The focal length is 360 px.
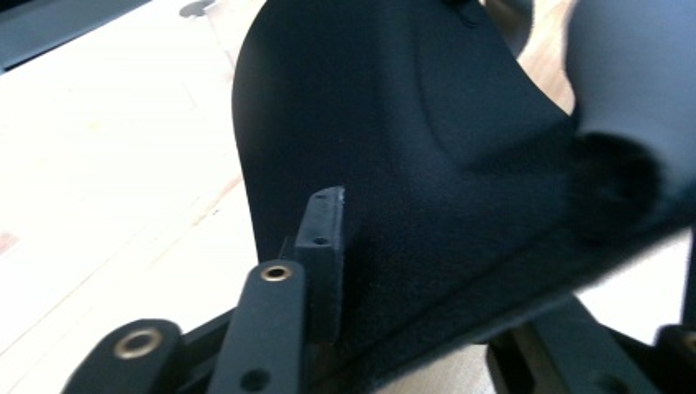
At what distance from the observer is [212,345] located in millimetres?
65

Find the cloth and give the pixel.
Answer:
(411,148)

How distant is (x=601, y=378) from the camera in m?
0.05

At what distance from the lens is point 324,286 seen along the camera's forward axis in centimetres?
7.9
